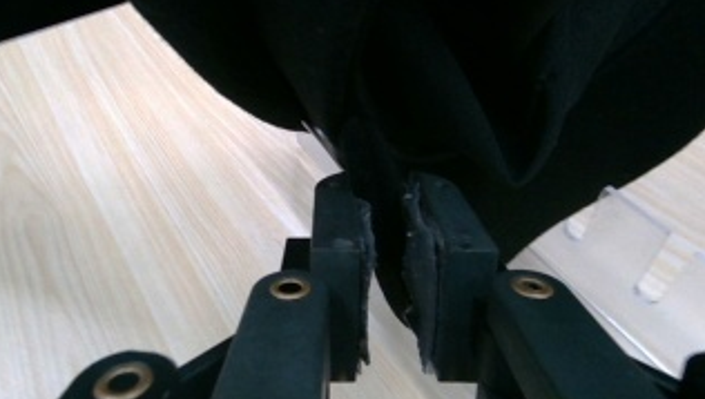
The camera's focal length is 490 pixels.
closer one? the spot at [230, 270] / the spot at [380, 170]
The spot at [380, 170].
Is the camera closer to the spot at [143, 161] than to the spot at [458, 328]?
Nope.
What's the distance to the spot at [184, 255] from the camera position? Give it in millimeters.
258 mm.
Camera-wise, the spot at [514, 388] or the spot at [79, 56], which is closer?
The spot at [514, 388].
